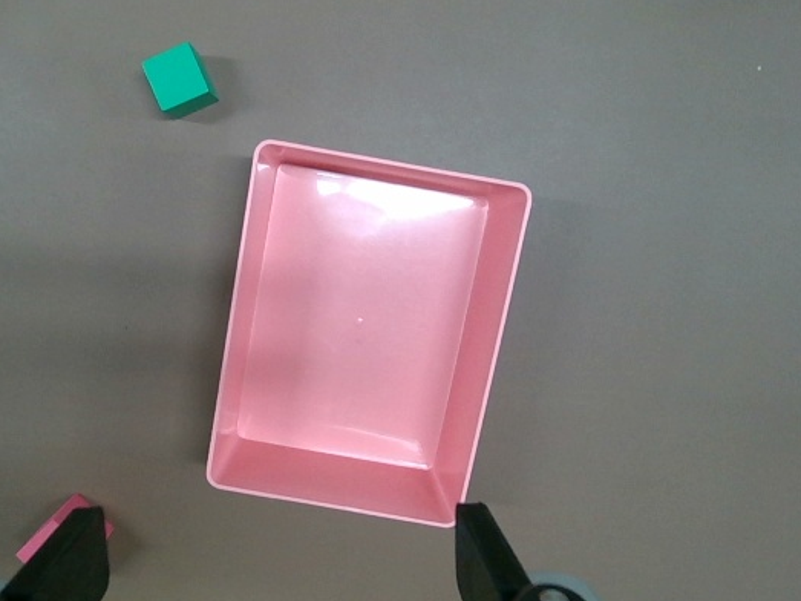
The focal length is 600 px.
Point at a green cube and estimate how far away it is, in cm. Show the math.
Location: (175, 72)
Edges: (153, 93), (205, 70)
Size in pixels = sqrt((205 - 153)^2 + (93 - 70)^2) = 57 px
True size ≈ 5.3 cm
Depth = focal length * true size / size in pixels = 600 * 5.3 / 57 = 55.8 cm
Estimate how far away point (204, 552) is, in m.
0.67
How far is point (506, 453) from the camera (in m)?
0.64
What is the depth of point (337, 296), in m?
0.62
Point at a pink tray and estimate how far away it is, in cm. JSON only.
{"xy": [375, 275], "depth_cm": 61.5}
